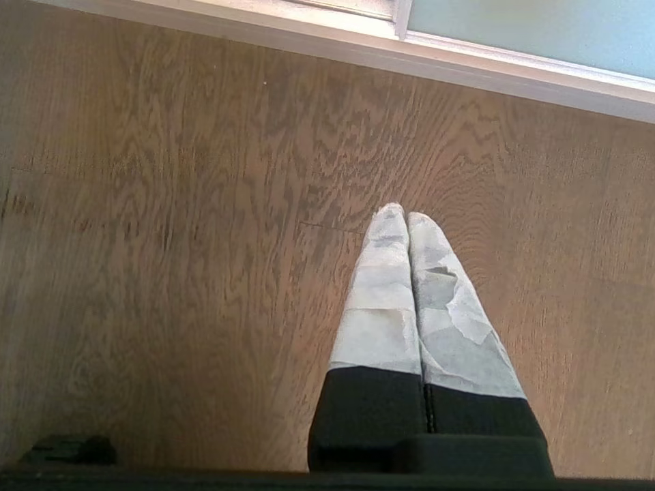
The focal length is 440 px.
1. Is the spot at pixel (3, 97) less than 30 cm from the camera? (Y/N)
N
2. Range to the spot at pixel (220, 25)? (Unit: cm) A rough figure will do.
57
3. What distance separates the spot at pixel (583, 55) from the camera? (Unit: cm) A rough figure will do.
45
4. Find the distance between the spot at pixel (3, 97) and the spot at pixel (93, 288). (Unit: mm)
280
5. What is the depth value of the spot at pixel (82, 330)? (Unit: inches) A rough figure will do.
24
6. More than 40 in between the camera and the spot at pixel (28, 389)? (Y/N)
N
